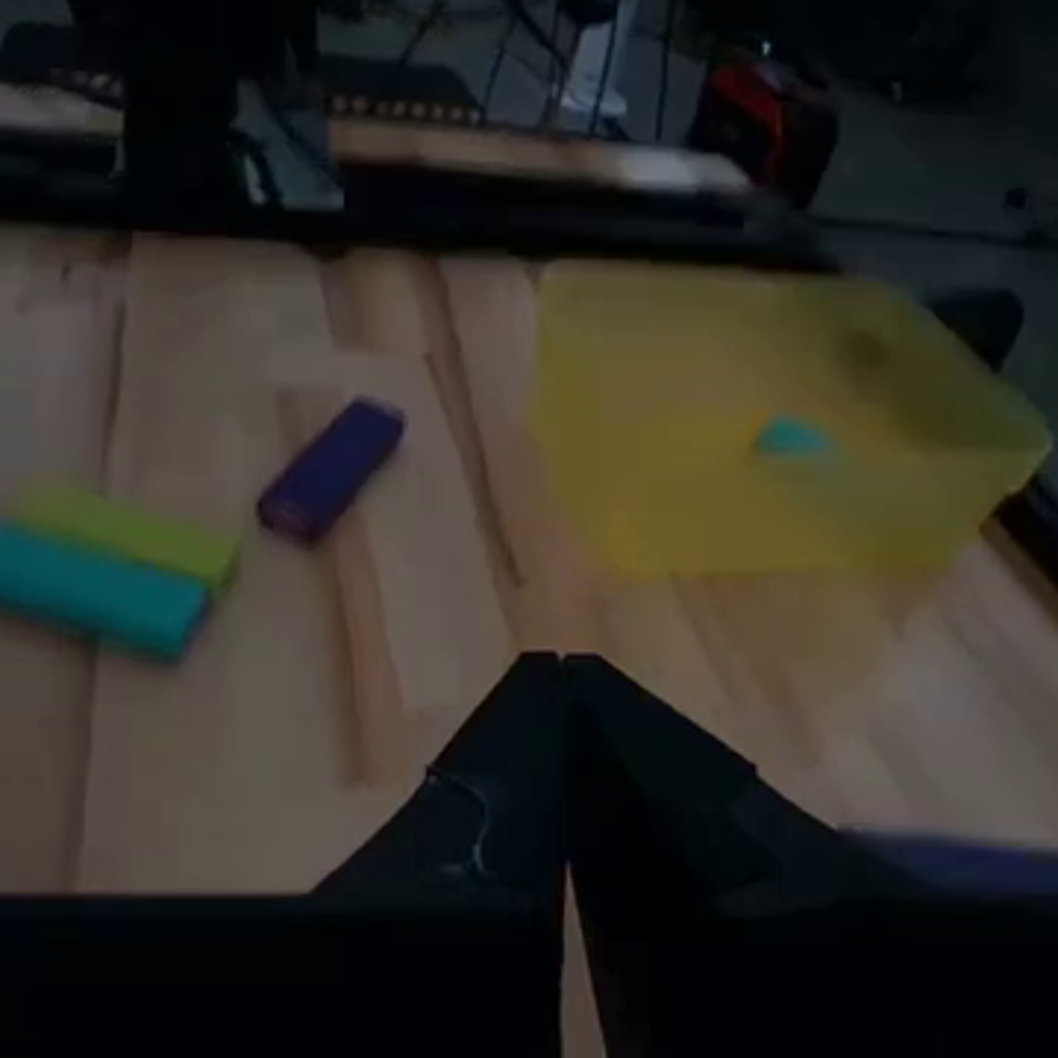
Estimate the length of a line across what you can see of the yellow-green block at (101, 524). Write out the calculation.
True span ≈ 7.5 cm
Edge pixels: (20, 497), (229, 566)
Apparent span = √((229 − 20)² + (566 − 497)²) = 220 px
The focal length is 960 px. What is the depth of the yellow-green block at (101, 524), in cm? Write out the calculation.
Depth = focal length × true span ÷ apparent span = 960 × 7.5 ÷ 220 = 32.7 cm
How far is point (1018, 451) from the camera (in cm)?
36.1
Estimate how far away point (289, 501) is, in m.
0.34
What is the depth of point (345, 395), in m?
0.42
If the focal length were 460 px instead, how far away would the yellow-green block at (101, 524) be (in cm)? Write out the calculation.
Depth = focal length × true span ÷ apparent span = 460 × 7.5 ÷ 220 = 15.7 cm
